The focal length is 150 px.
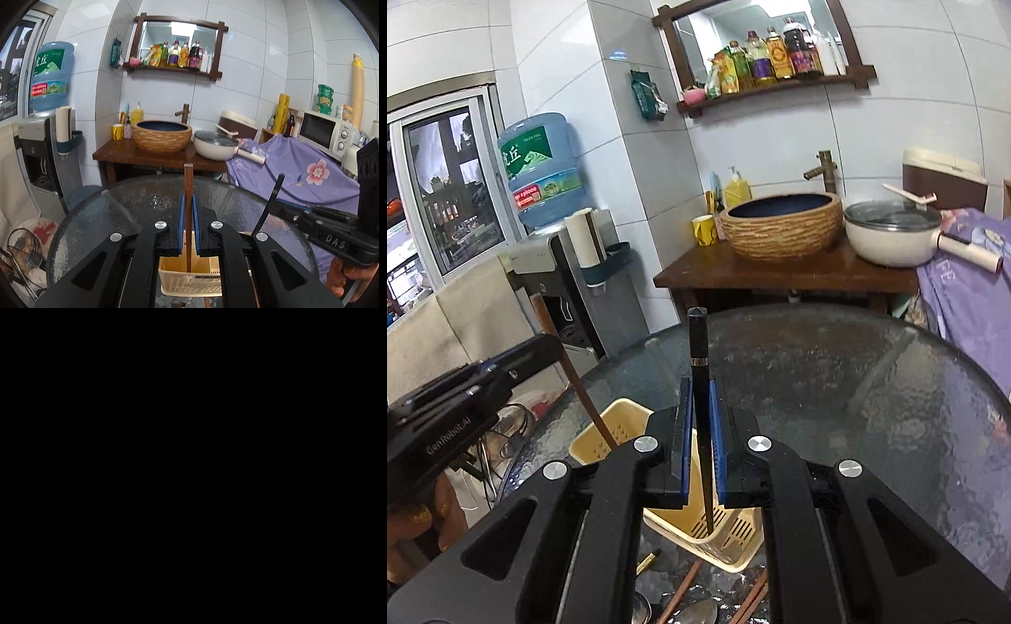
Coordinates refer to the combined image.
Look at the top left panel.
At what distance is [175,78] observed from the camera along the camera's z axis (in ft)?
3.326

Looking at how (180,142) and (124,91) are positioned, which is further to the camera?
(124,91)

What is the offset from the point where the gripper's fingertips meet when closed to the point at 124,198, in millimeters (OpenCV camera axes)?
(-222, 99, 323)

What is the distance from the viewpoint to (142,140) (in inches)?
30.79

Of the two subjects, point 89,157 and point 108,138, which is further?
point 108,138

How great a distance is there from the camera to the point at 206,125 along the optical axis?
1194 mm

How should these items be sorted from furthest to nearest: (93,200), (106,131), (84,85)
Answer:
(106,131), (84,85), (93,200)

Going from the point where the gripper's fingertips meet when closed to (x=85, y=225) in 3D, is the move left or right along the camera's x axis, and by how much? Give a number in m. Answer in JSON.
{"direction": "left", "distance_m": 0.294}

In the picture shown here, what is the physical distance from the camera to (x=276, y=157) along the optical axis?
87.1cm

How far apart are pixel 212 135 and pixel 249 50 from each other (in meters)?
0.902

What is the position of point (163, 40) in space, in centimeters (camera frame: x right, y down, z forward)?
(-21.2, -96.3, 86.8)

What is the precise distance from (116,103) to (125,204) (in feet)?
2.833

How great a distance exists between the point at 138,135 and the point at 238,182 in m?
0.632

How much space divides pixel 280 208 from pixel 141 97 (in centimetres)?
116.8

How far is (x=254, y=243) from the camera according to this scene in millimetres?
62

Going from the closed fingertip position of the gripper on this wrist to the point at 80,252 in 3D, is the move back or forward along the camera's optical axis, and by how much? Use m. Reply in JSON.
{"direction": "forward", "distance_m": 0.091}

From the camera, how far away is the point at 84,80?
59.0cm

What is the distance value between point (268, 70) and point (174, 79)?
0.877 m

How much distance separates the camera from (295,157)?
31.39 inches

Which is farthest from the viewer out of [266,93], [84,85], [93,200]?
[266,93]

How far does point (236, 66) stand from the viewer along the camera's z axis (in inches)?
39.56

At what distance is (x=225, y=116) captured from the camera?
1.011m

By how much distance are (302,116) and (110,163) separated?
4.619ft

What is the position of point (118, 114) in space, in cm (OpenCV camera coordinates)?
(-57.6, -36.6, 104.0)

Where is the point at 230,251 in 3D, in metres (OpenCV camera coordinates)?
(0.020, 0.044, 0.058)

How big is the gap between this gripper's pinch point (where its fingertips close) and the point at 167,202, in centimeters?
37.1
